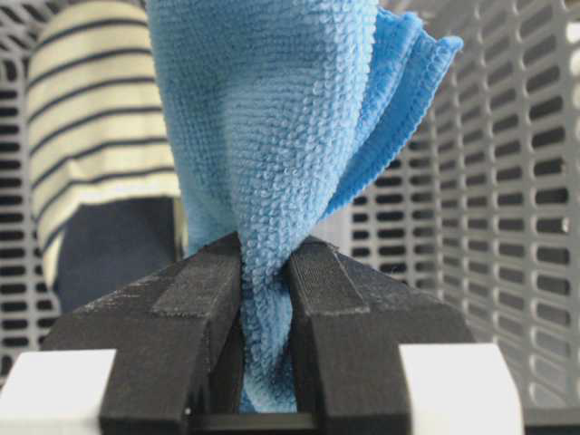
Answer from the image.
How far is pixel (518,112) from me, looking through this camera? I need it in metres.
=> Close to 0.306 m.
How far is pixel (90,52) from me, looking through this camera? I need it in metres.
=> Close to 0.321 m.
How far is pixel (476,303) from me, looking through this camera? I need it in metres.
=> Close to 0.360 m.
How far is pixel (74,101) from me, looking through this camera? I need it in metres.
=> Close to 0.313 m.
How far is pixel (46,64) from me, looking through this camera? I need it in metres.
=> Close to 0.327 m.
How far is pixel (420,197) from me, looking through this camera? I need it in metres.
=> Close to 0.431 m.
